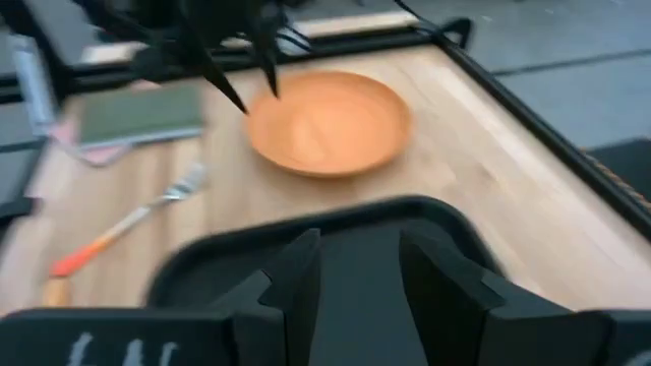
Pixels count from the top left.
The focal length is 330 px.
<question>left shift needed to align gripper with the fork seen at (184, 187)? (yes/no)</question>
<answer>Yes</answer>
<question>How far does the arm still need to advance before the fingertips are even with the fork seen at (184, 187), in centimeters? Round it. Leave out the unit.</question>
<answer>30</answer>
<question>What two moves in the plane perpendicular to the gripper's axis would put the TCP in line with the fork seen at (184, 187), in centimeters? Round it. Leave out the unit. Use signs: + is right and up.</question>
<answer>-20, -10</answer>
